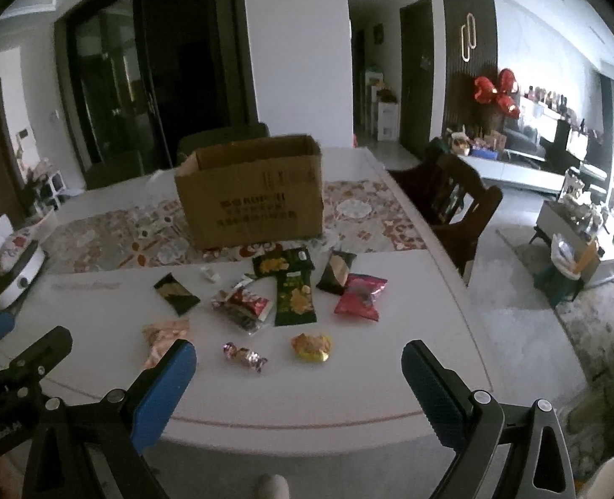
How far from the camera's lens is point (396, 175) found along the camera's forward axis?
0.771 m

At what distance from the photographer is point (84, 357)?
260 millimetres

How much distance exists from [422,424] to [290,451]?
0.134 m

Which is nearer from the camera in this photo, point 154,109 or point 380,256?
point 380,256

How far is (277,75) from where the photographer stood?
1.278m

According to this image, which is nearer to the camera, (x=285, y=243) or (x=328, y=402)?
(x=328, y=402)

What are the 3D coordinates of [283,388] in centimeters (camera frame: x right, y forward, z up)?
(-2.4, 24.7, -14.7)

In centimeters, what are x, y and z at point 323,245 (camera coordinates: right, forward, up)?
(2.7, 43.5, 0.7)

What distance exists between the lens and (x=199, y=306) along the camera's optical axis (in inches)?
13.47

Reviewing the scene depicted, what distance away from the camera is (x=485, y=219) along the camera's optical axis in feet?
1.632

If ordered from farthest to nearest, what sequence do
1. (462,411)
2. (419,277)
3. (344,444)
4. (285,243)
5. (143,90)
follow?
(143,90) > (285,243) > (419,277) > (344,444) > (462,411)

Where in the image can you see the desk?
(395, 353)

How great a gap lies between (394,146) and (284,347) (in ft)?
11.892

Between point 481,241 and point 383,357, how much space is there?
1.701 m

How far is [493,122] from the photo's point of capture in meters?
1.880

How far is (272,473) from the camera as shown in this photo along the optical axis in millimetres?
626

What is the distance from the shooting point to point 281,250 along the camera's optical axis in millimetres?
432

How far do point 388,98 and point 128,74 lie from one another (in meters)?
3.312
